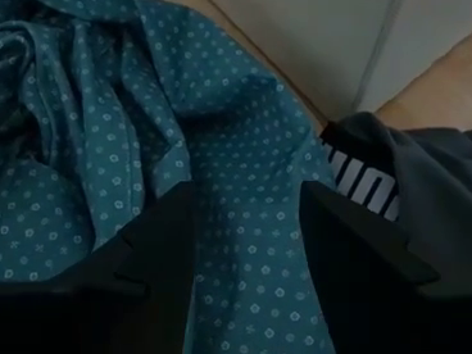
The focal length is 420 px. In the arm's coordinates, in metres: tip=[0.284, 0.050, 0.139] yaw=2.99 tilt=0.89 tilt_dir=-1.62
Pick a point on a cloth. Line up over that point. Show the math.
Cloth: at (51, 149)
Where the gripper would land: (259, 262)
Gap right in the image ≈ -0.102 m
Gap up in the image ≈ 0.055 m
Image right, in the arm's axes = (cos(yaw), sin(yaw)) = (cos(2.99), sin(2.99)) = (-0.989, 0.151)
Image up, in the arm's axes = (-sin(yaw), cos(yaw)) = (-0.151, -0.989)
Move = gap right × image right + gap up × image up = -0.102 × (-0.989, 0.151) + 0.055 × (-0.151, -0.989) = (0.093, -0.070) m
New position = tip + move = (0.284, 0.050) + (0.093, -0.070) = (0.377, -0.020) m
Length of the move = √(0.093² + (-0.070)²) = 0.116 m
Lined up before the move (within 0.02 m)? 0.116 ≥ 0.02, so no
